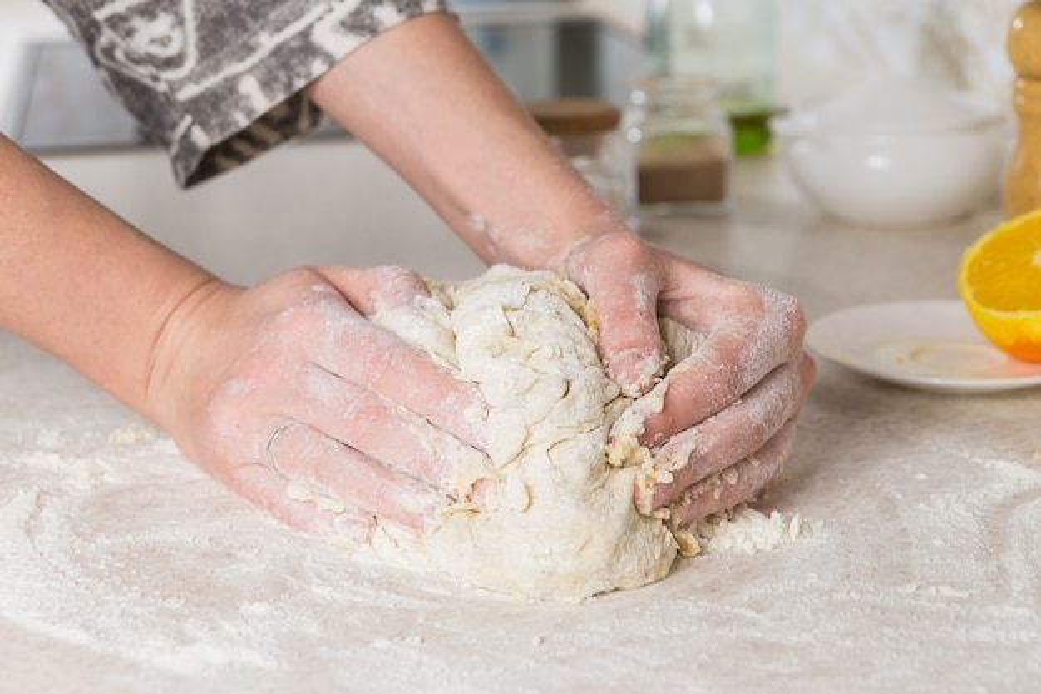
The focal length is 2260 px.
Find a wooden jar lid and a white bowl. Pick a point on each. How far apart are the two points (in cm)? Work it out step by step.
Wooden jar lid: pixel (576, 115), depth ≈ 150.4 cm
White bowl: pixel (895, 153), depth ≈ 148.0 cm
Difference in the image plane ≈ 21.1 cm
Depth difference = 150.4 − 148.0 = 2.4 cm
Straight-line distance = √(difference in the image plane² + depth difference²) = √(21.1² + 2.4²) = 21.2 cm
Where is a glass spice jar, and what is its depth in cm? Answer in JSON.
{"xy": [677, 147], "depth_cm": 156.7}
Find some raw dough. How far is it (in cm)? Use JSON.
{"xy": [532, 445], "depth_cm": 101.0}
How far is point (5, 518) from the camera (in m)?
1.078
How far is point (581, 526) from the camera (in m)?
0.999
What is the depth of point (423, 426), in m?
1.020
